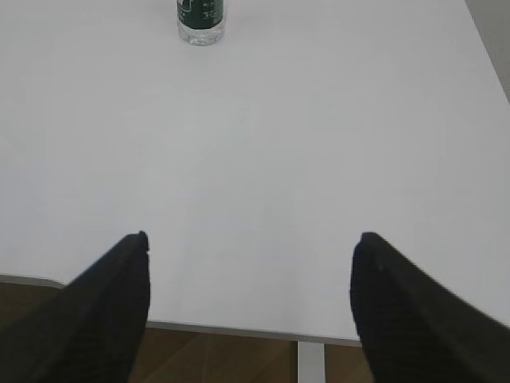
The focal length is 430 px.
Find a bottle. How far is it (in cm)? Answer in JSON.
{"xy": [200, 21], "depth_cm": 50.6}
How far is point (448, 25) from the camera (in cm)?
60.1
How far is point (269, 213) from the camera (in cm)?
39.4
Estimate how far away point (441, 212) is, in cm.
40.9
